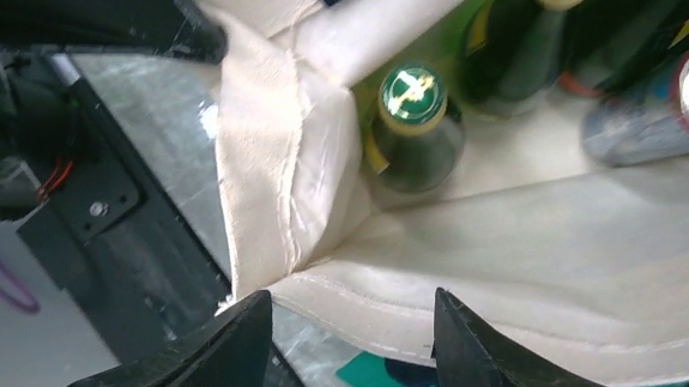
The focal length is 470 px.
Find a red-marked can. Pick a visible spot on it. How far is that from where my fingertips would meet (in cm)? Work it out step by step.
Where the fingertips would meet: at (350, 300), depth ≈ 14.9 cm
Red-marked can: at (682, 112), depth ≈ 23.2 cm
Forward = object depth - fingertip depth = 23.2 - 14.9 = 8.3 cm
Right of the fingertips ≈ 16.2 cm
Down from the fingertips ≈ -8.3 cm
Total distance = √(forward² + right² + down²) = √(8.3² + 16.2² + (-8.3)²) = 20.0 cm
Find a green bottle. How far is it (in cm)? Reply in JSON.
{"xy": [650, 1], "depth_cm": 23.7}
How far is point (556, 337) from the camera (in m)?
0.156
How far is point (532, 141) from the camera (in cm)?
36.4
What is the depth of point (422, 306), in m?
0.161
